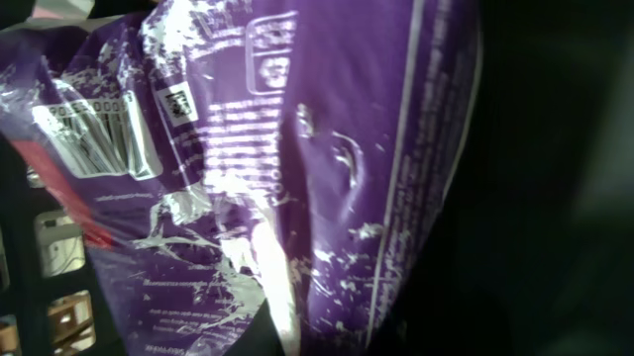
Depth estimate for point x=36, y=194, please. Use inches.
About 4.5 in.
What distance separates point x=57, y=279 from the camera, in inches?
About 4.8 in.
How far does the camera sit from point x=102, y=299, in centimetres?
About 13.5 cm.
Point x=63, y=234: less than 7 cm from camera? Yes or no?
No.
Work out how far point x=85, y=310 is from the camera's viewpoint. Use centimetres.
About 13.1 cm.
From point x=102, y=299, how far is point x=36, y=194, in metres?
About 0.051 m.
